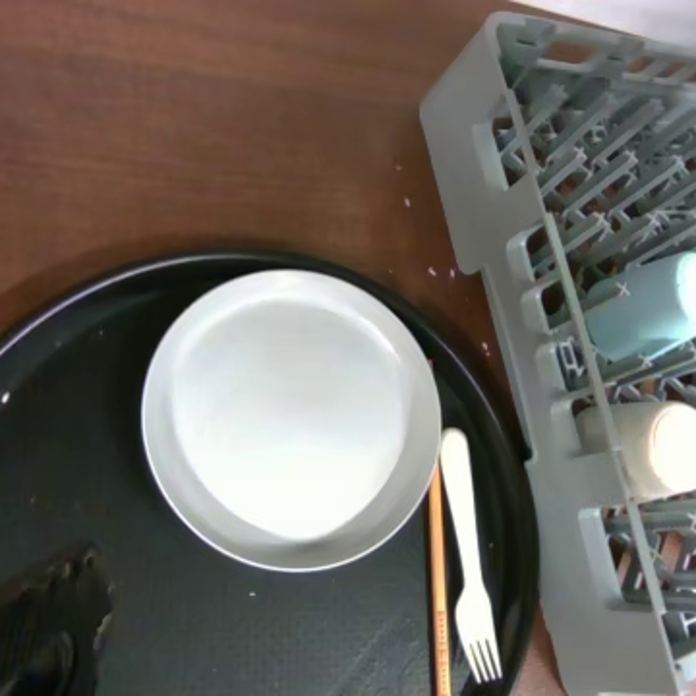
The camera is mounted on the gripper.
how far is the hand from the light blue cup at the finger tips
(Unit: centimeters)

approx. 39.7 cm

